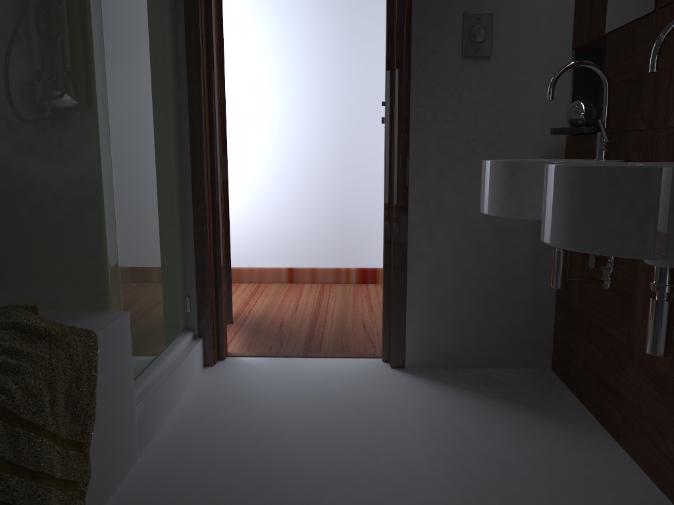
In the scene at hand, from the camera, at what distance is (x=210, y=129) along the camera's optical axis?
93.4 inches

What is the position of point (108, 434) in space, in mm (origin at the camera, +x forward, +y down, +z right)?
(1510, 471, -590)

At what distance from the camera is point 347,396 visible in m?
2.16

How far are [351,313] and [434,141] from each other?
129cm

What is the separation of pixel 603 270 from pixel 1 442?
67.4 inches

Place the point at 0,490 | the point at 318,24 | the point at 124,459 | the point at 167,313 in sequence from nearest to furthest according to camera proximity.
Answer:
the point at 0,490, the point at 124,459, the point at 167,313, the point at 318,24

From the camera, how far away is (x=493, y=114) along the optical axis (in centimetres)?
226

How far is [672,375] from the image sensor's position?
150 cm

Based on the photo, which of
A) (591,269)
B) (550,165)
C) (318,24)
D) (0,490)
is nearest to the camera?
(0,490)

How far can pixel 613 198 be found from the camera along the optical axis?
3.49ft

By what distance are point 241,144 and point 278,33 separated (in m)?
0.75

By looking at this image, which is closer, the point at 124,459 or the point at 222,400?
the point at 124,459

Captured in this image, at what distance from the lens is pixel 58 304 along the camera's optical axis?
166 cm

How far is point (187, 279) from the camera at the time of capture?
2.41 metres

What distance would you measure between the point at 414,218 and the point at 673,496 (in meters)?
1.26

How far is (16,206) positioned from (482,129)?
1631mm

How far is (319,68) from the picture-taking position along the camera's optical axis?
378 centimetres

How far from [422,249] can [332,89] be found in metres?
1.82

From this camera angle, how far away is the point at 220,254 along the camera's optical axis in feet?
8.08

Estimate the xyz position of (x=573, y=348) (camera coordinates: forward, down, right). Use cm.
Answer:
(218, 36, 88)

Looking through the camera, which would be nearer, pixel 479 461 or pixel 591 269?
pixel 479 461

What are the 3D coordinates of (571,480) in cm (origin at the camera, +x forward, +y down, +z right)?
(161, 63, 65)

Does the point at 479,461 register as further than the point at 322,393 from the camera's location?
No
